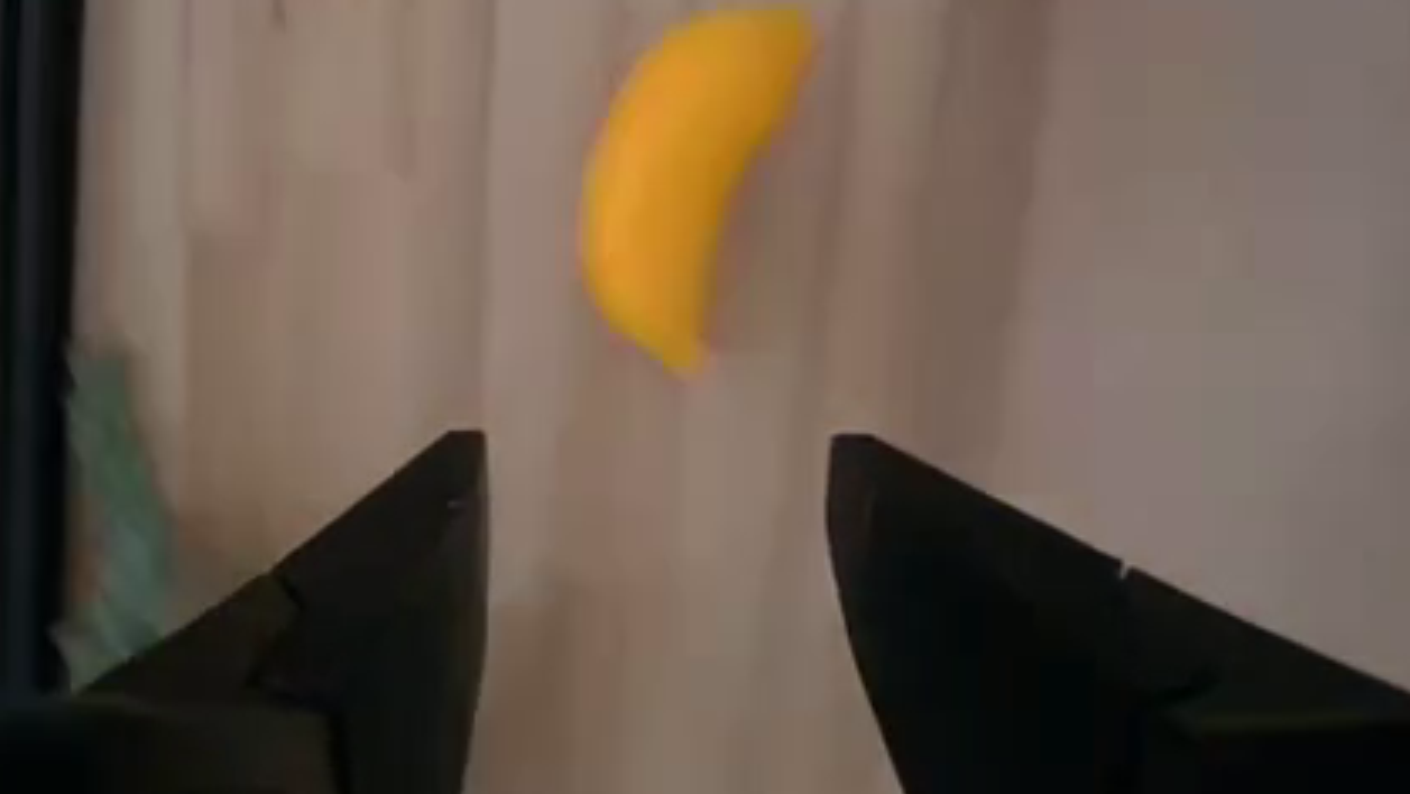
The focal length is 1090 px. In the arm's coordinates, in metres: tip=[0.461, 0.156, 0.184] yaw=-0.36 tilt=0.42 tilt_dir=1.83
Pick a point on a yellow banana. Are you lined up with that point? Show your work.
Yellow banana: pixel (708, 89)
Spot straight below the gripper: (779, 369)
Offset right in the picture ≈ -0.014 m
Offset up in the picture ≈ 0.069 m
Picture right, in the arm's axes = (cos(yaw), sin(yaw)) = (cos(-0.36), sin(-0.36)) = (0.936, -0.352)
Picture up, in the arm's axes = (-sin(yaw), cos(yaw)) = (0.352, 0.936)
Move = offset right × picture right + offset up × picture up = -0.014 × (0.936, -0.352) + 0.069 × (0.352, 0.936) = (0.011, 0.070) m
Goal = tip + move = (0.461, 0.156) + (0.011, 0.070) = (0.472, 0.226) m
Length of the move = √(0.011² + 0.070²) = 0.071 m
Lined up (within 0.02 m)? 0.071 ≥ 0.02, so no
